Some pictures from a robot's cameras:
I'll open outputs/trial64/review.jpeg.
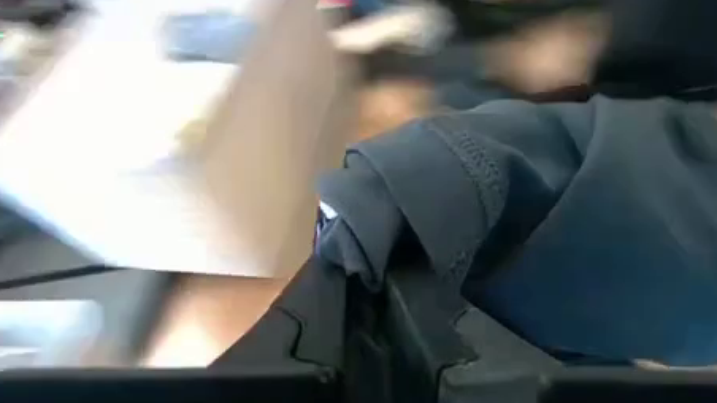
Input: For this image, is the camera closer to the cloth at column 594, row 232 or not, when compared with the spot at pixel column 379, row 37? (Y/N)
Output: Y
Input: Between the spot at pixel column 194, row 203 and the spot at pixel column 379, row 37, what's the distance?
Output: 45.2 centimetres
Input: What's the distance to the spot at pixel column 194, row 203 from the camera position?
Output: 41.8 centimetres
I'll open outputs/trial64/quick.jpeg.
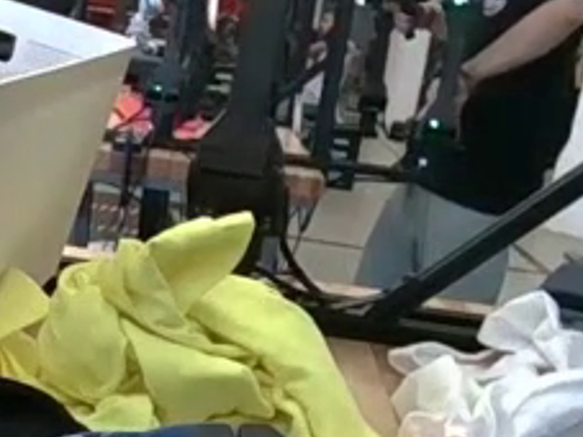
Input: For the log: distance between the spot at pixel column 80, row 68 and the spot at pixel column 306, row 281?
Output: 35.5 centimetres
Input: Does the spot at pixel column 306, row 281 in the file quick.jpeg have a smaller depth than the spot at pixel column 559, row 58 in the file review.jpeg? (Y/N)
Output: N
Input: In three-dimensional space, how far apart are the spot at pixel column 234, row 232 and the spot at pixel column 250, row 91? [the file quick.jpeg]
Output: 29.2 centimetres
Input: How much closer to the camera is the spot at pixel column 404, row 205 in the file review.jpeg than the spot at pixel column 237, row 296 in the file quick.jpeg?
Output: 40.3 centimetres
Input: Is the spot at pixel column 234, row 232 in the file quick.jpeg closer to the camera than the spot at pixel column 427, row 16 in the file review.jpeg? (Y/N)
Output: Y
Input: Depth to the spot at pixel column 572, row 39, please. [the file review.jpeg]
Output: 56.4 centimetres
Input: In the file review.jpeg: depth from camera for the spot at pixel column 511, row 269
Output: 12.1 centimetres
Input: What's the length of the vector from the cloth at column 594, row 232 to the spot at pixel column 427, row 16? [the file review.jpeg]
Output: 57.3 centimetres
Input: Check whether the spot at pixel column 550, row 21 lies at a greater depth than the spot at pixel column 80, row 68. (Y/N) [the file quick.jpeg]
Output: Y
